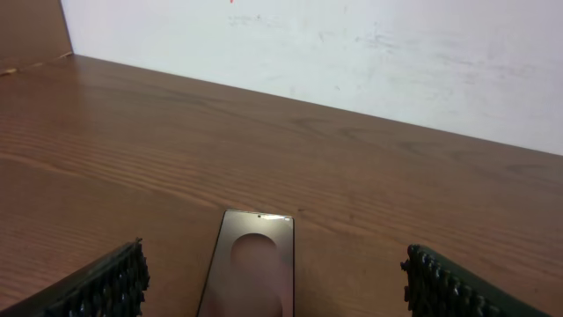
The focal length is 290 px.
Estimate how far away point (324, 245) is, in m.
0.303
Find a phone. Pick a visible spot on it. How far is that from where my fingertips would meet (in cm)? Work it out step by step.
Where the fingertips would meet: at (280, 260), depth ≈ 9.5 cm
Phone: at (251, 282), depth ≈ 25.5 cm
Ahead = object depth − fingertip depth = 25.5 − 9.5 = 16.0 cm
Right of the fingertips ≈ -2.8 cm
Down from the fingertips ≈ 7.7 cm
Straight-line distance = √(ahead² + right² + down²) = √(16.0² + (-2.8)² + 7.7²) = 18.0 cm
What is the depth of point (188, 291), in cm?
23.9
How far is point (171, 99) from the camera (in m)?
0.519
